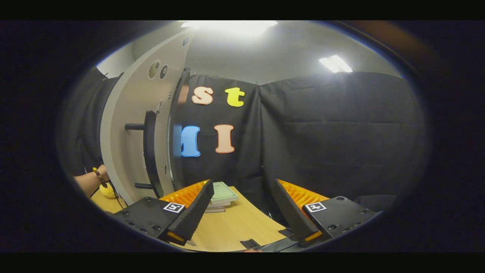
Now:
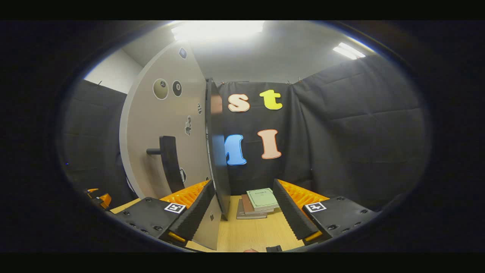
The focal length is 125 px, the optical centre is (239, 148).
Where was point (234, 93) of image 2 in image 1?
[201, 85]
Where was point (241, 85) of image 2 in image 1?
[210, 79]
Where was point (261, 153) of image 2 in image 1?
[215, 147]
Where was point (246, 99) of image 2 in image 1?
[211, 93]
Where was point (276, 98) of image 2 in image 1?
[240, 96]
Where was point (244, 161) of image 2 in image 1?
[198, 153]
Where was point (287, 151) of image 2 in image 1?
[240, 147]
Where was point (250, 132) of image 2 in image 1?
[208, 125]
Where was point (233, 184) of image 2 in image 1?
[186, 175]
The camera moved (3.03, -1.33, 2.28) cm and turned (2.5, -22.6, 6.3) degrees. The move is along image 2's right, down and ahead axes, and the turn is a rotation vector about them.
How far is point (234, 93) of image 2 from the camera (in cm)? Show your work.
Match in image 1: (201, 85)
Lens distortion: too large to triangulate
Depth: about 96.7 cm
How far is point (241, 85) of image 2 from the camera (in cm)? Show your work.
Match in image 1: (210, 79)
Lens distortion: too large to triangulate
Depth: about 97.9 cm
